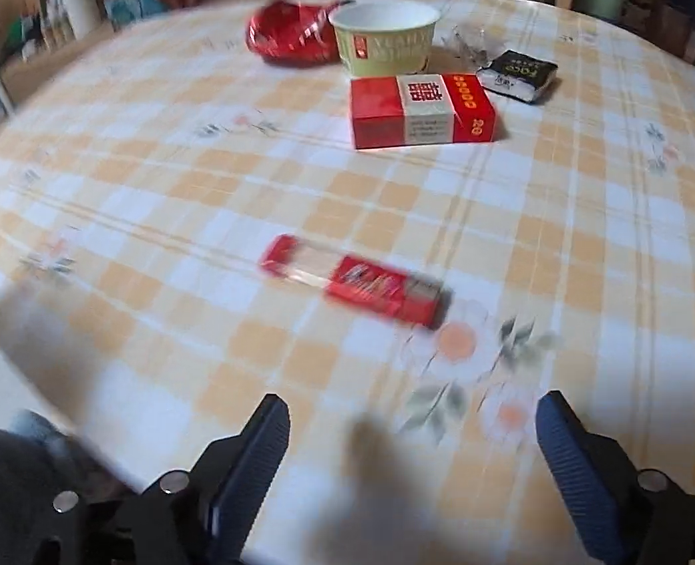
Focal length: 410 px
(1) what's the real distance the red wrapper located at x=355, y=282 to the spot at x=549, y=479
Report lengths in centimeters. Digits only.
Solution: 11.5
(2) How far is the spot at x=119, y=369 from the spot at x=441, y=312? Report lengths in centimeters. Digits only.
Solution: 15.9
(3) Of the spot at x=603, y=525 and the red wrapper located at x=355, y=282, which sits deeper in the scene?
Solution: red wrapper located at x=355, y=282
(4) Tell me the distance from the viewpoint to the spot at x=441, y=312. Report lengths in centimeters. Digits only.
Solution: 17.6
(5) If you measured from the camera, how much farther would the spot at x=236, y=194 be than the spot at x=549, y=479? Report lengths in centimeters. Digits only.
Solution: 11.2
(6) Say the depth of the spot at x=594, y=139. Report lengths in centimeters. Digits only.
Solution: 23.9
